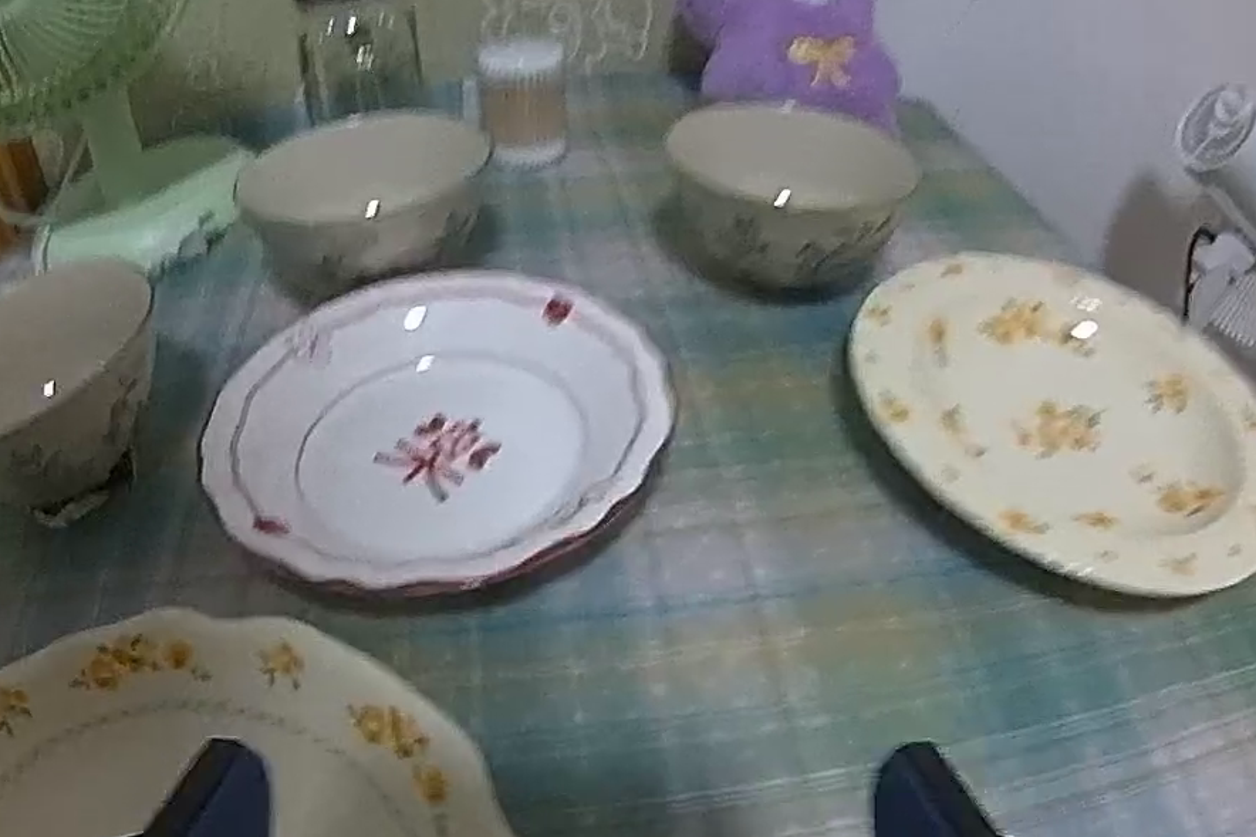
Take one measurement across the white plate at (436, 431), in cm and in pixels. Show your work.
Real span: about 17.4 cm
Edges: (202, 448), (673, 414)
Apparent span = sqrt((673 - 202)^2 + (448 - 414)^2) = 472 px
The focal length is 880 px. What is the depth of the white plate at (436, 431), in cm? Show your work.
Depth = focal length * real span / apparent span = 880 * 17.4 / 472 = 32.4 cm
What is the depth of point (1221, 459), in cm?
29.9
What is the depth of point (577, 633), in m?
0.285
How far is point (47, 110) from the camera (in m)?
0.374
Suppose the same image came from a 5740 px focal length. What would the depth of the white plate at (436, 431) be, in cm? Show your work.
Depth = focal length * real span / apparent span = 5740 * 17.4 / 472 = 211.6 cm
